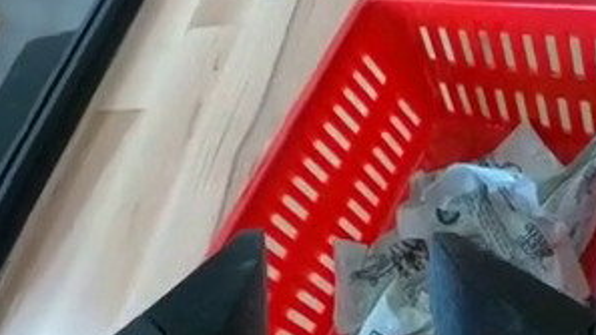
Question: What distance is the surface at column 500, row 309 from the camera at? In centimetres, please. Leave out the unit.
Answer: 7.8

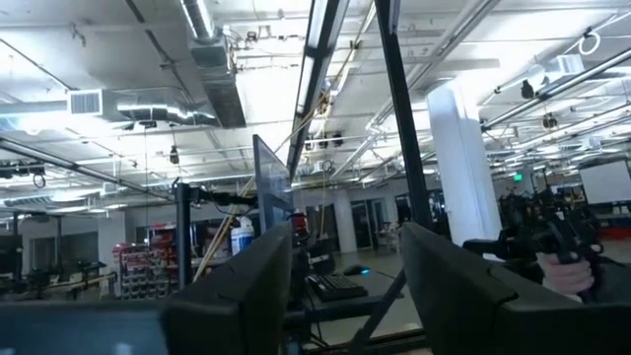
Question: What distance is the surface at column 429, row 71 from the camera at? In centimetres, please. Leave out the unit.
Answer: 331.4

